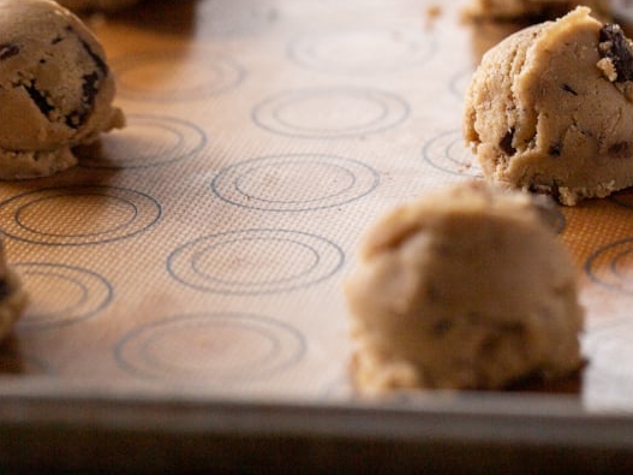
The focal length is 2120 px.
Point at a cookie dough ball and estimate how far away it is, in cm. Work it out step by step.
Location: (463, 294)
Edges: (352, 318), (575, 272)
Size in the image = sqrt((575 - 352)^2 + (318 - 272)^2) = 228 px
True size ≈ 5.5 cm
Distance from the camera = focal length * true size / size in the image = 2120 * 5.5 / 228 = 51.1 cm
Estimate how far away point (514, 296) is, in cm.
50.9
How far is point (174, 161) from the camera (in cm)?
65.1
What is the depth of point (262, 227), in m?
0.606
